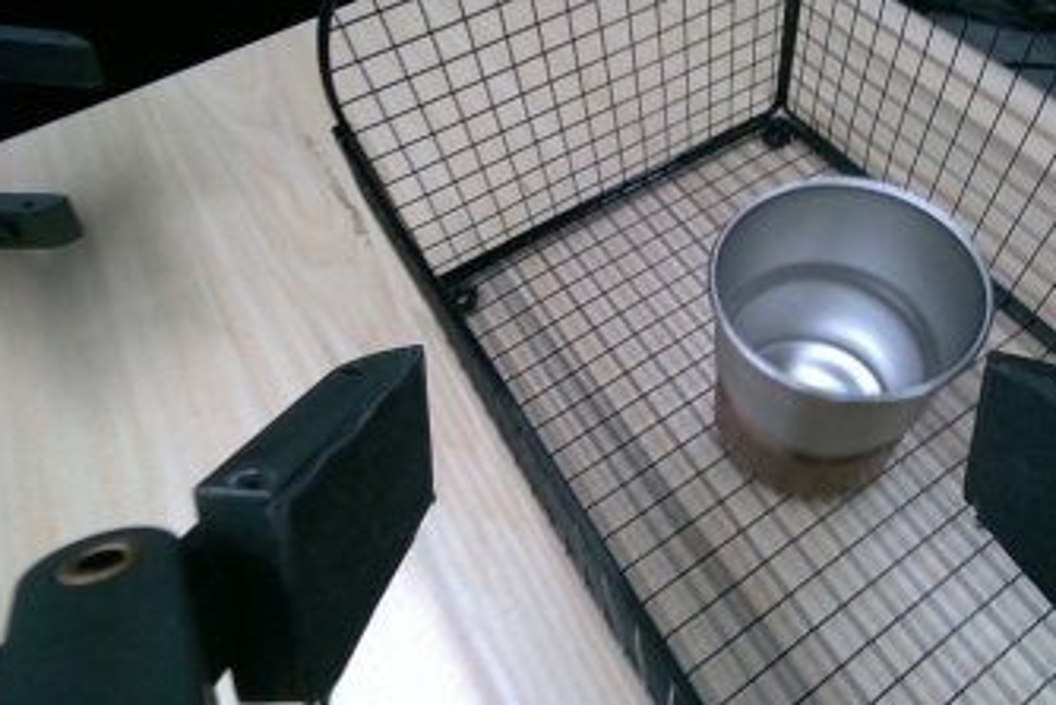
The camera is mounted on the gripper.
Query: Is the width of the metal cup above 15 centimeters?
Options: Yes | No
Result: No
Query: Seen from the camera, which is farther off, the metal cup or the basket?
Options: the basket | the metal cup
Result: the basket
